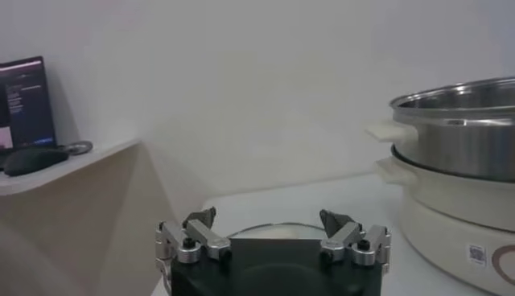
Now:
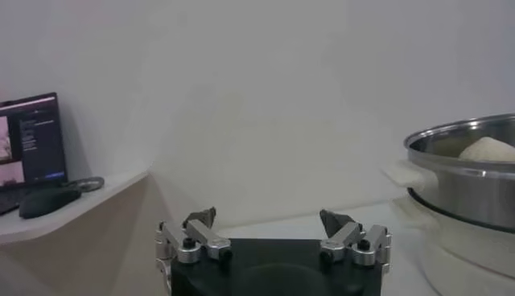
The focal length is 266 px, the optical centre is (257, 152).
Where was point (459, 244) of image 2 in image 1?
[436, 197]
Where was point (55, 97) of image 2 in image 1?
[41, 61]
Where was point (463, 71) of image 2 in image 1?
[457, 40]
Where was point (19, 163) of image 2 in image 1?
[7, 129]
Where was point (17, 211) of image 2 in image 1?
[3, 171]
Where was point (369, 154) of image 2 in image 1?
[360, 124]
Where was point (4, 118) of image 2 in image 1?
out of view
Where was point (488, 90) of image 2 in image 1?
[482, 60]
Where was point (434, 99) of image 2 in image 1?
[427, 69]
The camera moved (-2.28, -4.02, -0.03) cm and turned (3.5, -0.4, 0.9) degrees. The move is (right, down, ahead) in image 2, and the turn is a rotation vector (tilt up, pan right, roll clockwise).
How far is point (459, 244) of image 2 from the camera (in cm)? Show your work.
Match in image 1: (436, 197)
Lens distortion: small
Corrected for the turn = (436, 197) rotated by (-3.5, 0.4, -0.9) degrees = (442, 211)
Shift in y = 211 - 244 = -33 px
Pixels from centre = 211 - 152 = 59 px
Depth = (focal length * move down - pixels from centre * move ahead) / shift = (266 * (-4.02) - 59 * (-0.03)) / (-33) = (-1069.32 - (-1.77)) / (-33) = -1067.55 / (-33) = 32.4 cm
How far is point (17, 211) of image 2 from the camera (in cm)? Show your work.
Match in image 1: (3, 171)
Lens distortion: small
Corrected for the turn = (3, 171) rotated by (-3.5, 0.4, -0.9) degrees = (5, 191)
Shift in y = 191 - 211 = -20 px
Pixels from centre = 191 - 152 = 39 px
Depth = (focal length * move down - pixels from centre * move ahead) / shift = (266 * (-4.02) - 39 * (-0.03)) / (-20) = (-1069.32 - (-1.17)) / (-20) = -1068.15 / (-20) = 53.4 cm
